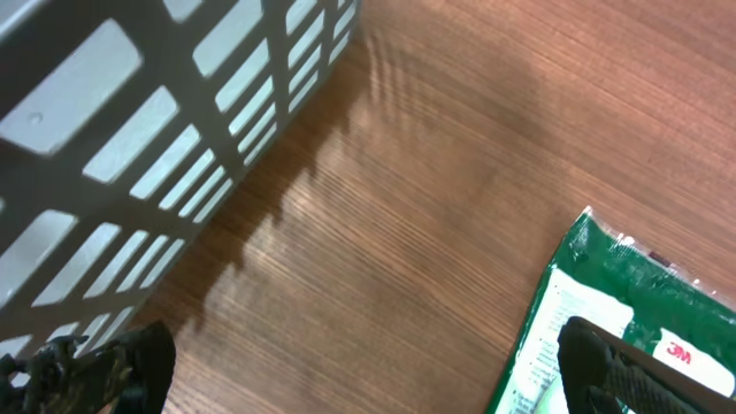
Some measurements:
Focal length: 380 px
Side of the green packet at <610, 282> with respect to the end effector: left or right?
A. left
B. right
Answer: B. right
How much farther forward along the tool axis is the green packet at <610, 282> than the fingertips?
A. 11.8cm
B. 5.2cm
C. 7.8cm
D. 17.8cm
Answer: A. 11.8cm
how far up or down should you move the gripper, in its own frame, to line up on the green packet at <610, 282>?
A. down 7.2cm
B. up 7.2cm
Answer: A. down 7.2cm
